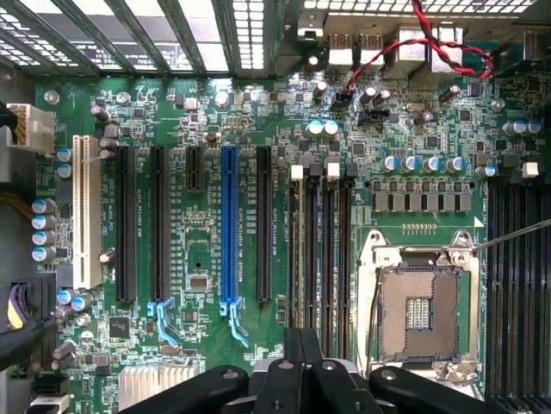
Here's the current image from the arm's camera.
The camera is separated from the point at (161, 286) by twenty centimetres.
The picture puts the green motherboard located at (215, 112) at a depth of twenty centimetres.
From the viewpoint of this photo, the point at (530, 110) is twenty-one centimetres away.
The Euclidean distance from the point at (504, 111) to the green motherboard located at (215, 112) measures eighteen centimetres.
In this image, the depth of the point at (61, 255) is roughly twenty centimetres.
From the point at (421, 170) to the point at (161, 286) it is seventeen centimetres.
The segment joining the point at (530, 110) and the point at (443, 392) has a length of twenty centimetres.
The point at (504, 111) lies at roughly twenty-one centimetres from the camera.
